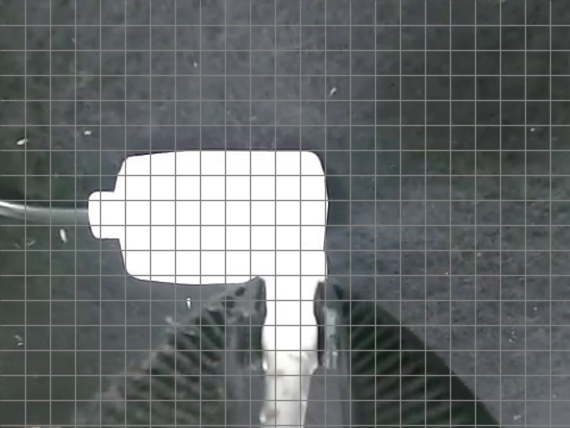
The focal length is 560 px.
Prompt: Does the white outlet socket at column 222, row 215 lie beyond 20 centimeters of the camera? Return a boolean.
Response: False

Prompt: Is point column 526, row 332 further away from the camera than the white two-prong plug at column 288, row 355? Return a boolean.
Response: True

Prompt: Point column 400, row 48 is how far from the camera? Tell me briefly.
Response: Somewhere near 12.3 centimeters.

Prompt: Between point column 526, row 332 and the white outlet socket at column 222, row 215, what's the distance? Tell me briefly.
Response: approx 11.4 centimeters

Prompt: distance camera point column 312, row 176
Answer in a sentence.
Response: The depth is 13.2 centimeters.

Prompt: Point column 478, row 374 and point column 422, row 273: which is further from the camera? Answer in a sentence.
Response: Point column 478, row 374 is the more distant one.

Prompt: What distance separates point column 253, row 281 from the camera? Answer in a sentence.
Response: The camera is 13.1 centimeters from point column 253, row 281.

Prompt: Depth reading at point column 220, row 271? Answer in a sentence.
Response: It's 14.2 centimeters away.

